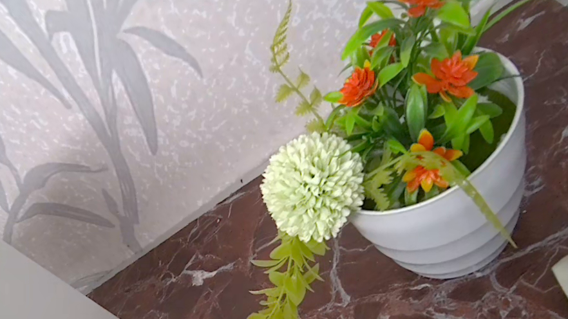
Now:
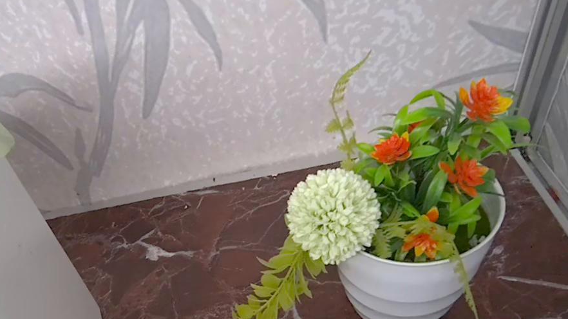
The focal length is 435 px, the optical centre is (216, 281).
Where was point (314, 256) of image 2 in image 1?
[304, 238]
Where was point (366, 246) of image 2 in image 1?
[359, 205]
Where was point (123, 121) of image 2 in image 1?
[138, 165]
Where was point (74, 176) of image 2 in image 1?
[118, 231]
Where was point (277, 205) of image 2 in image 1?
hidden
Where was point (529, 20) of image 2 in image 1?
out of view
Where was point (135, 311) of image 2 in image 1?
out of view
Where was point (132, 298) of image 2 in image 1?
out of view
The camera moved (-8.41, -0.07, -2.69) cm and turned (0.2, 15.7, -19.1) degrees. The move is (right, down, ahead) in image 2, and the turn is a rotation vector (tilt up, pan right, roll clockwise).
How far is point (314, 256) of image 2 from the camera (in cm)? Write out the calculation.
In image 1: (304, 238)
Lens distortion: small
Without the rotation = (304, 238) rotated by (-0.2, -15.7, 19.1) degrees = (194, 251)
Disparity in x = 194 - 314 = -120 px
Pixels from centre = 194 - 216 = -22 px
Depth = (focal length * move right - pixels from centre * move ahead) / disparity = (435 * (-8.41) - (-22) * (-2.69)) / (-120) = (-3658.35 - 59.18) / (-120) = -3717.53 / (-120) = 31.0 cm
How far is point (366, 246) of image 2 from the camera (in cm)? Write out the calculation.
In image 1: (359, 205)
Lens distortion: small
Without the rotation = (359, 205) rotated by (-0.2, -15.7, 19.1) degrees = (252, 240)
Disparity in x = 252 - 366 = -114 px
Pixels from centre = 252 - 216 = 36 px
Depth = (focal length * move right - pixels from centre * move ahead) / disparity = (435 * (-8.41) - 36 * (-2.69)) / (-114) = (-3658.35 - (-96.84)) / (-114) = -3561.51 / (-114) = 31.2 cm
